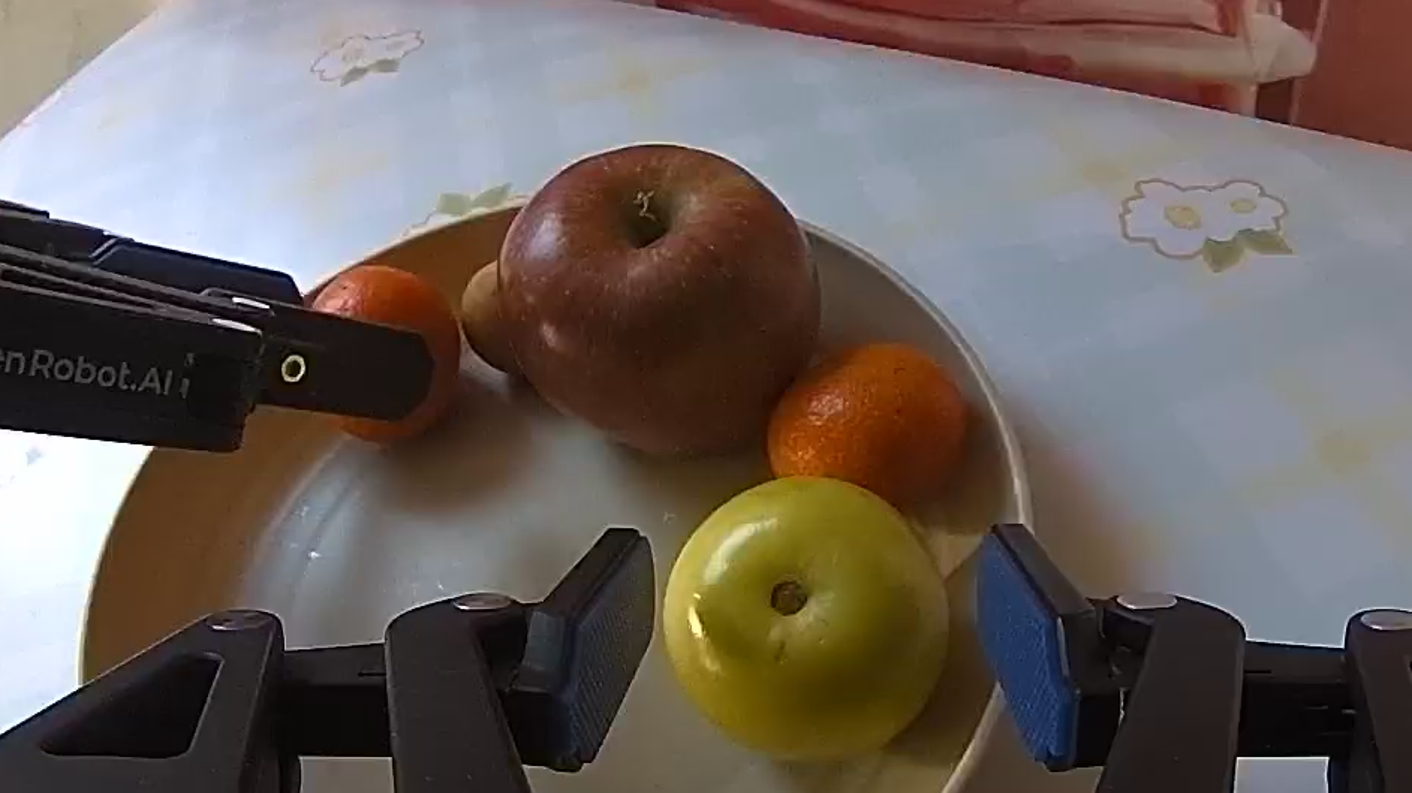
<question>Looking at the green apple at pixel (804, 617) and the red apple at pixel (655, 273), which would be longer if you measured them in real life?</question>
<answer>the red apple</answer>
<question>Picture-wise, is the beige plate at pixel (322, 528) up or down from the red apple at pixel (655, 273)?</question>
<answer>down</answer>
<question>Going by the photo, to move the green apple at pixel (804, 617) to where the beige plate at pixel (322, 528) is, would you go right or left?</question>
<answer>left</answer>
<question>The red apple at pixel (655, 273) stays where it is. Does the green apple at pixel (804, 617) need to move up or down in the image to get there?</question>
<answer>up</answer>
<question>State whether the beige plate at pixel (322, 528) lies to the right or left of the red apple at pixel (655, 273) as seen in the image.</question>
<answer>left</answer>
